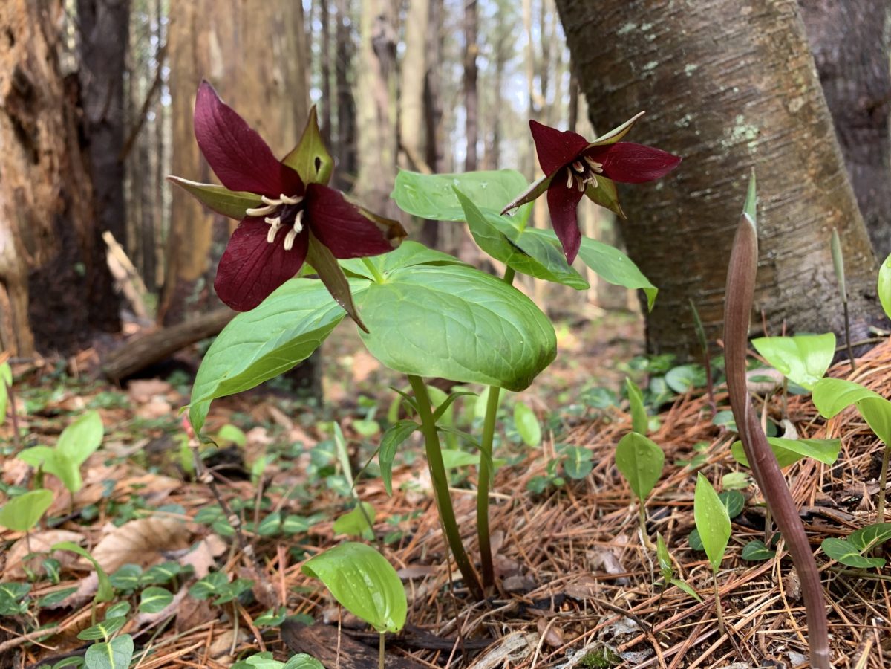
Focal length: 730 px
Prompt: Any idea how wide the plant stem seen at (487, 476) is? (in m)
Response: 0.007 metres

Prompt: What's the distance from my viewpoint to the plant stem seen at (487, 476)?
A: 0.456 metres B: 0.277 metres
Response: A

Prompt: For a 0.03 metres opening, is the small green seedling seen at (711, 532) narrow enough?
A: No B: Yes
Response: B

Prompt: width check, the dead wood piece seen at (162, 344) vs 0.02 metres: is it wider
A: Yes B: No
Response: A

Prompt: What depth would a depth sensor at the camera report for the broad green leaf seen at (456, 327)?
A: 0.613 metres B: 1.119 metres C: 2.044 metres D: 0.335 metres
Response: D

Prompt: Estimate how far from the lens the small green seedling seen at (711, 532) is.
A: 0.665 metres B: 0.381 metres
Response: B

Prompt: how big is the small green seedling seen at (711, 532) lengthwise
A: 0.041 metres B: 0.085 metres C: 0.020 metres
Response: B

